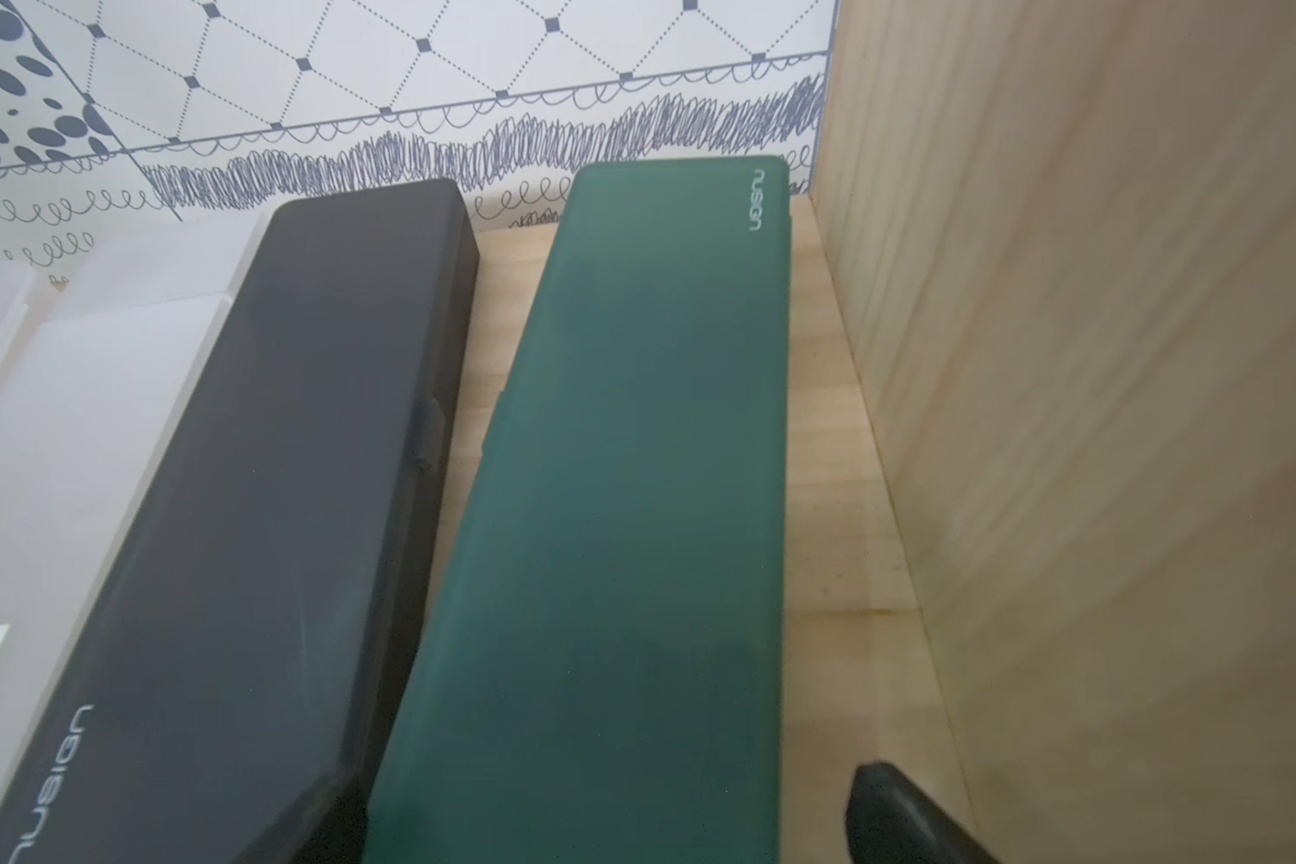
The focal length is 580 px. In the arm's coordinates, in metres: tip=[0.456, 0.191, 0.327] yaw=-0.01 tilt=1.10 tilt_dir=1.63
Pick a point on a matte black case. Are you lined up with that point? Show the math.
Matte black case: at (248, 638)
Where the gripper would land if lowered vertically: (603, 797)
Gap right in the image: about -0.073 m
Gap up in the image: about 0.028 m
Image right, in the arm's axes = (cos(yaw), sin(yaw)) = (cos(-0.01), sin(-0.01)) = (1.000, -0.010)
Image up, in the arm's axes = (-sin(yaw), cos(yaw)) = (0.010, 1.000)
Move = gap right * image right + gap up * image up = -0.073 * (1.000, -0.010) + 0.028 * (0.010, 1.000) = (-0.073, 0.029) m
New position = tip + move = (0.456, 0.191) + (-0.073, 0.029) = (0.383, 0.220) m
Distance to move = sqrt((-0.073)^2 + 0.029^2) = 0.079 m
Lined up (within 0.02 m)? 0.079 >= 0.02, so no
